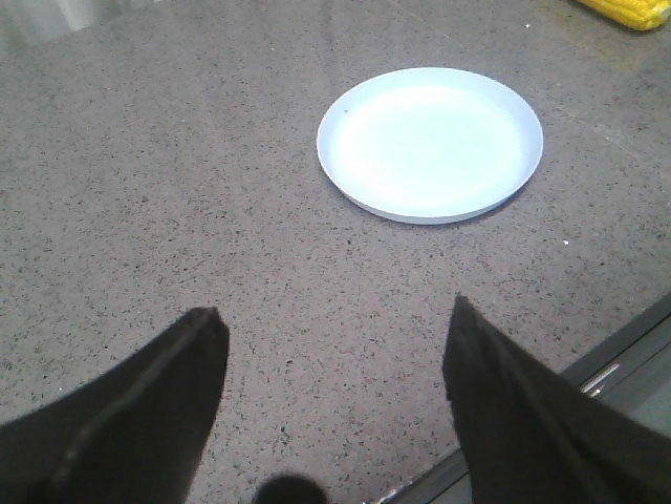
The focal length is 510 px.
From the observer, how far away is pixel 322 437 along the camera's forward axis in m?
0.299

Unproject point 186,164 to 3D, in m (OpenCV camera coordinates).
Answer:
(-0.133, -0.057, 0.455)

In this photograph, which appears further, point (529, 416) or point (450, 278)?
point (450, 278)

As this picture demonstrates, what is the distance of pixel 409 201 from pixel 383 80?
0.144 meters

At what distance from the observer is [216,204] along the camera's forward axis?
0.422 metres

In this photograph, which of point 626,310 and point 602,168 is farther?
point 602,168

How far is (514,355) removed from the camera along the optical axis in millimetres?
92

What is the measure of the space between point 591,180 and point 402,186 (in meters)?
0.144

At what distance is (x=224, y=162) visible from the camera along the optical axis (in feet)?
1.484

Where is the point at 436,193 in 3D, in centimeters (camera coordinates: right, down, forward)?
(7.8, -2.7, 40.2)

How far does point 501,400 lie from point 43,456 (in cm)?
7.0

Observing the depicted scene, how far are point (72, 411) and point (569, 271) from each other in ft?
1.112

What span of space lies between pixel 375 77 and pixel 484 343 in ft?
1.365

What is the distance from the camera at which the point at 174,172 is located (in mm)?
450

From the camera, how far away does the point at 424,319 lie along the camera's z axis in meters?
0.338

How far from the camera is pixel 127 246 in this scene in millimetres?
403

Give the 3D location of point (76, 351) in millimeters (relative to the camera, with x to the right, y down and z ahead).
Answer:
(-176, 83, 350)

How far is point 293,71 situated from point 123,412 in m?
0.490

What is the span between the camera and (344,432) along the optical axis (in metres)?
0.299

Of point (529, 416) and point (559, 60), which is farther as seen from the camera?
point (559, 60)

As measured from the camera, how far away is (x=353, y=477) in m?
0.284

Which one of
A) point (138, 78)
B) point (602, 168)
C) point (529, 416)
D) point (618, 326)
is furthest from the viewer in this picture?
point (138, 78)

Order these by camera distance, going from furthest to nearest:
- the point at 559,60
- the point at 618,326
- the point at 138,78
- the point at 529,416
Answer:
the point at 138,78 → the point at 559,60 → the point at 618,326 → the point at 529,416
